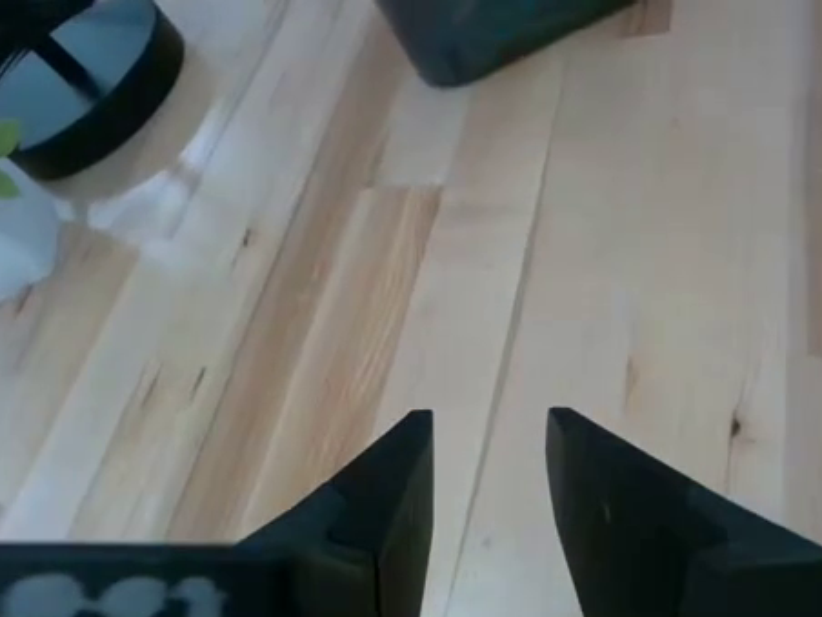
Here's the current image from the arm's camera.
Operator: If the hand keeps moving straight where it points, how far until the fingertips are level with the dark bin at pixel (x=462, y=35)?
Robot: The dark bin at pixel (x=462, y=35): 20.2 cm.
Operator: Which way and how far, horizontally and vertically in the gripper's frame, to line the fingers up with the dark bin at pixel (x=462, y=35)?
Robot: Move the gripper 0.1 cm left and 9.2 cm up.
